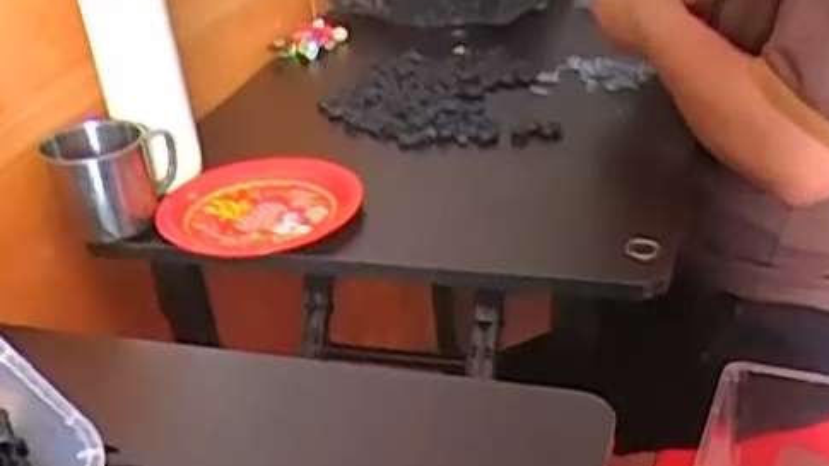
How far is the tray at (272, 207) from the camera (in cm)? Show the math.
Edge pixels: (154, 223), (364, 193)
Physical size ≈ 18.3 cm
Size in pixels = √((364 - 154)² + (223 - 193)²) = 212 px
Focal length ≈ 990 px
Depth = focal length × physical size / size in pixels = 990 × 18.3 / 212 = 85.5 cm
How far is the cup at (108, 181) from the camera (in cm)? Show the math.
Edge pixels: (39, 151), (176, 152)
Physical size ≈ 11.6 cm
Size in pixels = √((176 - 39)² + (152 - 151)²) = 137 px
Depth = focal length × physical size / size in pixels = 990 × 11.6 / 137 = 83.8 cm
